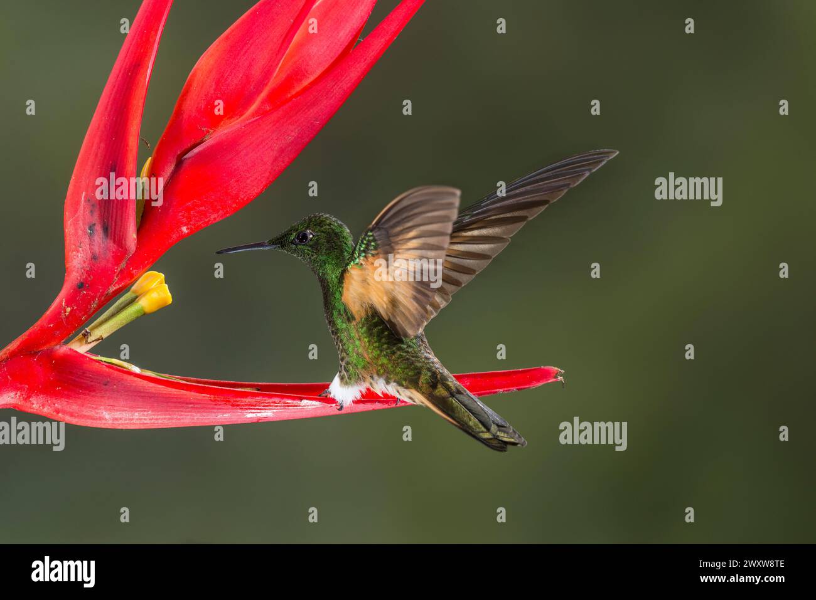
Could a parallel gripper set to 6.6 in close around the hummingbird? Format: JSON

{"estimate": true}

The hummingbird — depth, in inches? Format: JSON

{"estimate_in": 14.5}

